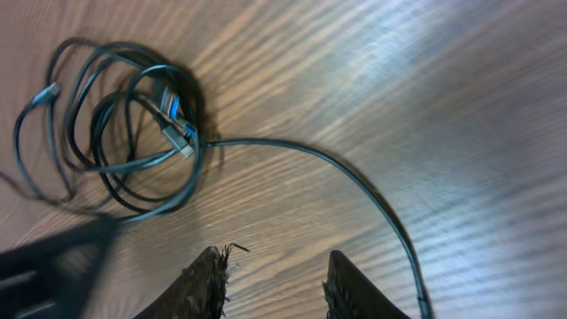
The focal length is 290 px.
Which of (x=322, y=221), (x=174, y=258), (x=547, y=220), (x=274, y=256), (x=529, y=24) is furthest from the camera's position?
(x=174, y=258)

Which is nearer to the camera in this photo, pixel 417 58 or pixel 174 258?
pixel 417 58

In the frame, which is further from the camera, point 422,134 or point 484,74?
point 422,134

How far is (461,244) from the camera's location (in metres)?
0.174

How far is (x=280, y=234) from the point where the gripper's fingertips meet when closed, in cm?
14.1

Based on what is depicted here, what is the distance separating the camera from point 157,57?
22.4cm

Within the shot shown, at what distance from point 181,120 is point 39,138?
247 millimetres

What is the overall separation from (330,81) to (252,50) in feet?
0.184

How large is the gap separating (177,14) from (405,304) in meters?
0.264

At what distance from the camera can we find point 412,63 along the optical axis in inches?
5.97

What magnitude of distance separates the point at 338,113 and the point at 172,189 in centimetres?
17.7

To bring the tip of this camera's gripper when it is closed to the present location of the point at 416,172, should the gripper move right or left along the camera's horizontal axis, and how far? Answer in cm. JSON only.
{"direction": "right", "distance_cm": 8.1}

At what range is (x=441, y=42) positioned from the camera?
5.62 inches

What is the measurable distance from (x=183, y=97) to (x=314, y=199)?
127 millimetres

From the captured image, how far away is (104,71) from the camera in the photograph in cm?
25.5

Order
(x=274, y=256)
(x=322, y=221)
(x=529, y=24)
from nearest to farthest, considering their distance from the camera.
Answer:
(x=529, y=24)
(x=322, y=221)
(x=274, y=256)

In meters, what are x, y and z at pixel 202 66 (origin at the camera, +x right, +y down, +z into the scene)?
(-0.057, -0.066, 0.209)

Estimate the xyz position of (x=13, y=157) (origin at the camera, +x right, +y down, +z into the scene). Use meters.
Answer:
(-0.371, -0.001, 0.395)

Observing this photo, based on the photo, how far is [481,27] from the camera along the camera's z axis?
0.134 metres

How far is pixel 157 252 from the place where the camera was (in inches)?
12.67

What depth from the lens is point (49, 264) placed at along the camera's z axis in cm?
17.8

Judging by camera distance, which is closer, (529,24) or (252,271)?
(529,24)

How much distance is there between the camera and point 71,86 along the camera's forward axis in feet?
0.930

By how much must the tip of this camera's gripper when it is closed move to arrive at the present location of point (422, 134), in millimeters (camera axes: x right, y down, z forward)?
(80, -48, 67)

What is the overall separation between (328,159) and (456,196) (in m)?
0.078

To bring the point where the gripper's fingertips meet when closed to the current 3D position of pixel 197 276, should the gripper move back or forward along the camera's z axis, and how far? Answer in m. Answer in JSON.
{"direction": "back", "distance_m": 0.023}

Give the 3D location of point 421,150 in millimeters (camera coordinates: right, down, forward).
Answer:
(81, -4, 165)
